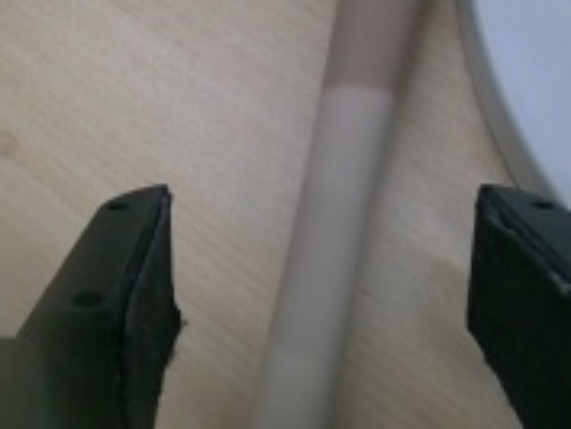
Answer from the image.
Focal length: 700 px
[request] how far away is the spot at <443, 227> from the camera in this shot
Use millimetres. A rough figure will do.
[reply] About 136 millimetres from the camera.
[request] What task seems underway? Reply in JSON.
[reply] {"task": "possibly grasping or placing a long pale object", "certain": false}
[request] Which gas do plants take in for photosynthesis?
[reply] Carbon dioxide
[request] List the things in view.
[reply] Two black gripper fingers, a long two-toned rod-like object, a white object with a curved edge, and a wood-grain surface.
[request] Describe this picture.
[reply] A blurry, pale rod-like object with a brownish upper part lies between two black gripper fingers over a light wood-grain surface, with the curved edge of something white at the right.
